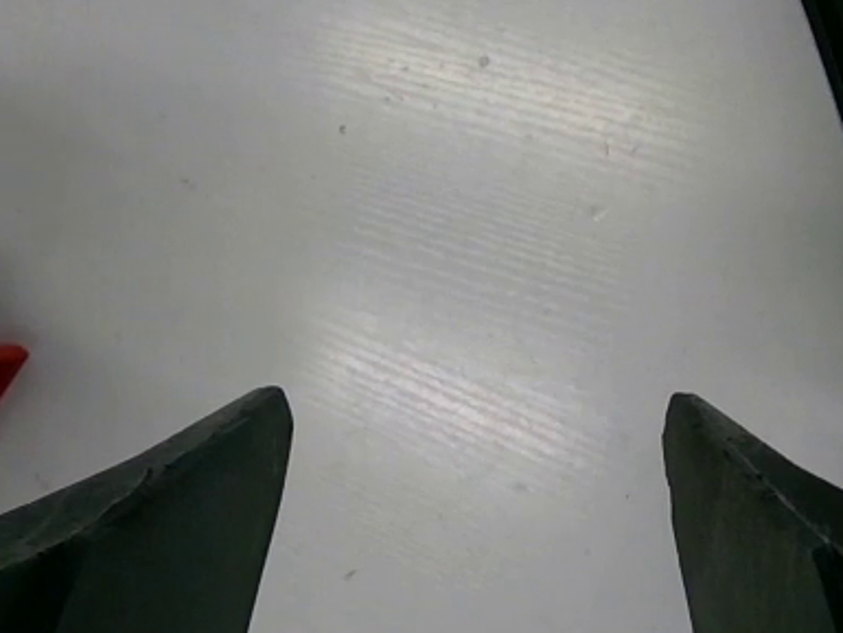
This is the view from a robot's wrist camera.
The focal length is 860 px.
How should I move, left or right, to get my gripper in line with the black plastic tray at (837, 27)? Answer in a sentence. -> Horizontally, the black plastic tray at (837, 27) is offset from the gripper to the right.
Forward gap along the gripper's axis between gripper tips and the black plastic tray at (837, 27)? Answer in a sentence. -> The approach-axis offset between the TCP and the black plastic tray at (837, 27) is 14.1 cm.
